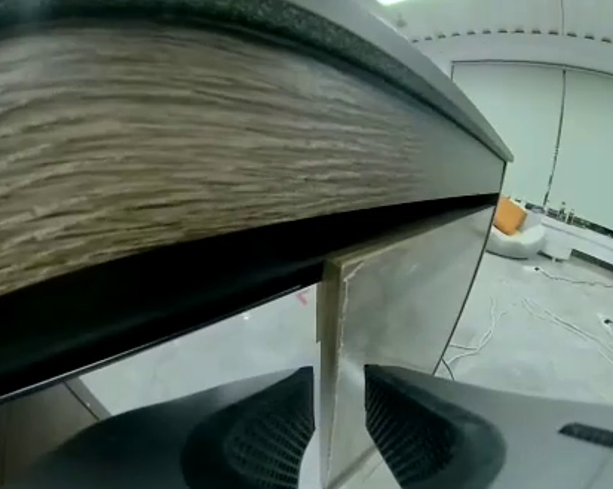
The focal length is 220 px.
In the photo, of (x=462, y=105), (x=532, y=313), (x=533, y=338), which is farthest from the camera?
(x=532, y=313)

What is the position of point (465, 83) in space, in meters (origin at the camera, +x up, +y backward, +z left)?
(2.598, -2.598, -2.369)

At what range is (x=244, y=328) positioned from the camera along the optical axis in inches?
37.93

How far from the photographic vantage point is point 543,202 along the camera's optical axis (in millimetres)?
2108

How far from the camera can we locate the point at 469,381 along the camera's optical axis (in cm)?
63.0

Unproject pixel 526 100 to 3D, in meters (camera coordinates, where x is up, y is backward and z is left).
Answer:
(2.147, -1.991, -2.981)

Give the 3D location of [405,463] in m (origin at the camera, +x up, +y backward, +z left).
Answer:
(-0.082, -0.057, -0.034)

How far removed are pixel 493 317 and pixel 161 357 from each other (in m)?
1.619

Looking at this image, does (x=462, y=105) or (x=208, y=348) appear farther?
(x=208, y=348)

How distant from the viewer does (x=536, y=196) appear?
2180mm

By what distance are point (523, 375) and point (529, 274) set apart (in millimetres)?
1312

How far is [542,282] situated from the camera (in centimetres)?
124.4

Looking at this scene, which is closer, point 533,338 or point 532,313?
point 533,338

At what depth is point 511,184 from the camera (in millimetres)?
2441

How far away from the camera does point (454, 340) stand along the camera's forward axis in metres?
0.841

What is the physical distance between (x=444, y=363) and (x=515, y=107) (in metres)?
3.733

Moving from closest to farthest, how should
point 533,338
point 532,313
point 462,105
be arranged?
point 462,105 → point 533,338 → point 532,313

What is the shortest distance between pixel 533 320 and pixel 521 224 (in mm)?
1523

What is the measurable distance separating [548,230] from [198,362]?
3394 millimetres

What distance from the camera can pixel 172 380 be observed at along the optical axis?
68.7 cm

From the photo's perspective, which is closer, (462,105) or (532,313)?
(462,105)

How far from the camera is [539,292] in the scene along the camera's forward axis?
3.686 ft

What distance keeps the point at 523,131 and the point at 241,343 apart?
405.9cm
